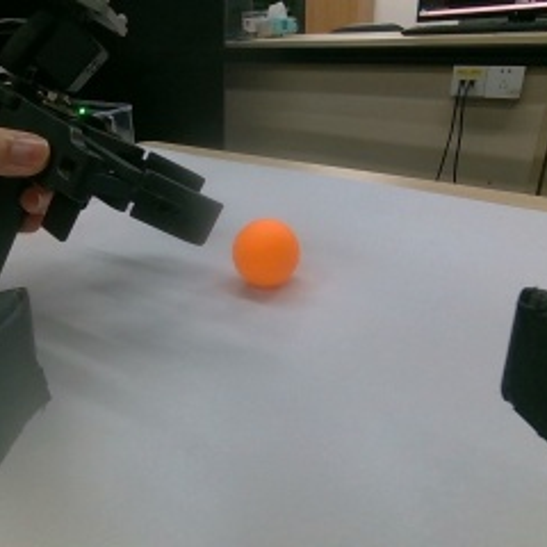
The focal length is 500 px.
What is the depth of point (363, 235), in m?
0.358
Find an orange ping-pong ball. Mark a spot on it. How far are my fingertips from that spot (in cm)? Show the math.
Where the fingertips would meet: at (261, 311), depth ≈ 11.2 cm
Orange ping-pong ball: at (265, 242), depth ≈ 27.9 cm
Forward = object depth - fingertip depth = 27.9 - 11.2 = 16.7 cm
Right of the fingertips ≈ 1.6 cm
Down from the fingertips ≈ -2.6 cm
Distance = √(forward² + right² + down²) = √(16.7² + 1.6² + (-2.6)²) = 17.0 cm
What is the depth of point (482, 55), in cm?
129.4
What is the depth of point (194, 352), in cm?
24.6
